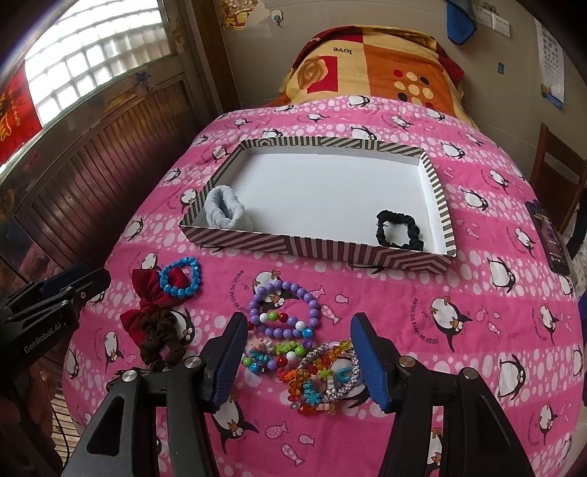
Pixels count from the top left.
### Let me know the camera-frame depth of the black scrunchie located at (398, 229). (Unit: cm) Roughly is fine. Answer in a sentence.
The black scrunchie located at (398, 229) is at a depth of 25 cm.

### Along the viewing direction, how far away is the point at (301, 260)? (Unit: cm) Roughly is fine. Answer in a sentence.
The camera is separated from the point at (301, 260) by 25 cm.

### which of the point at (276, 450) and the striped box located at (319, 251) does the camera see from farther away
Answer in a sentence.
Of the point at (276, 450) and the striped box located at (319, 251), the more distant from the viewpoint is the striped box located at (319, 251).

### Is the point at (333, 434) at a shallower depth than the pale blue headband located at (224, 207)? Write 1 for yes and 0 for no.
1

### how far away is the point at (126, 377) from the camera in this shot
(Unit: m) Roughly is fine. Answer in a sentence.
Measured from the camera, the point at (126, 377) is 0.06 m away.

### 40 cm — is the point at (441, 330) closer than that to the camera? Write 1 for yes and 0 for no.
1

